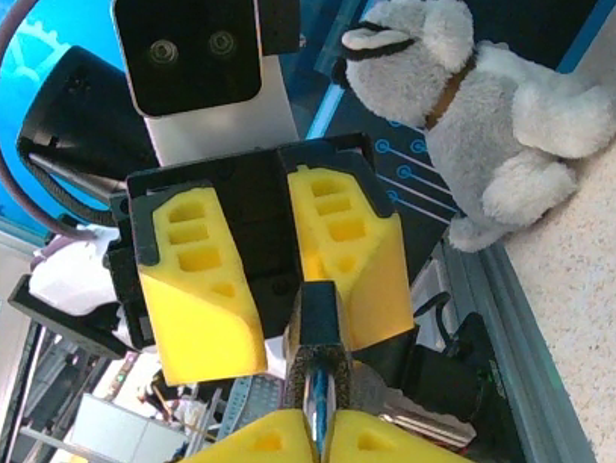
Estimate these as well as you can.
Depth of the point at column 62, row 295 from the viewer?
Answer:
Approx. 469 millimeters
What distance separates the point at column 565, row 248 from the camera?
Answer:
Approx. 463 millimeters
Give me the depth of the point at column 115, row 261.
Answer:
Approx. 203 millimeters
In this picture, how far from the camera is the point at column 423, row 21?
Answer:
Approx. 477 millimeters
